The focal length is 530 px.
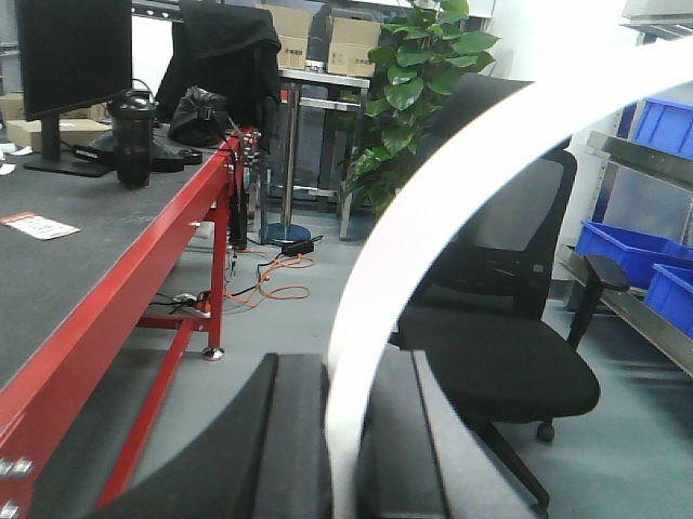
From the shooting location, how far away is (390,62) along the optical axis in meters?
2.768

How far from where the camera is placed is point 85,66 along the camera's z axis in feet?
4.176

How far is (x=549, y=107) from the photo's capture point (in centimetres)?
7.8

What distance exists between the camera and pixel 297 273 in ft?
8.959

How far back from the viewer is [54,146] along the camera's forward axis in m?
1.331

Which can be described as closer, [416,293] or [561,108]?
[561,108]

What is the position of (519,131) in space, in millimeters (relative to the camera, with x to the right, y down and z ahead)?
(27, -15, 79)

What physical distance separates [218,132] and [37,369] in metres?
1.256

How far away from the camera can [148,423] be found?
1451 millimetres

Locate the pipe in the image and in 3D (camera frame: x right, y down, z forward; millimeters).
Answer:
(433,207), at (15, -4, 80)

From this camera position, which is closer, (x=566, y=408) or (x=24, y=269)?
(x=24, y=269)

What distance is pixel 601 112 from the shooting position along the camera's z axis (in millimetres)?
79

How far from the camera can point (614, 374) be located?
7.287 ft

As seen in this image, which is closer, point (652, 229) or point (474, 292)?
point (474, 292)

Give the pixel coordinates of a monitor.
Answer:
(70,55)

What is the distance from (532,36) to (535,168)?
55.05 inches

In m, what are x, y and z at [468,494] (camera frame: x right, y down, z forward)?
(0.017, 0.033, 0.069)

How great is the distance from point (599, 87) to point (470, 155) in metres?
0.020

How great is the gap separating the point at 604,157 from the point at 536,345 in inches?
45.90
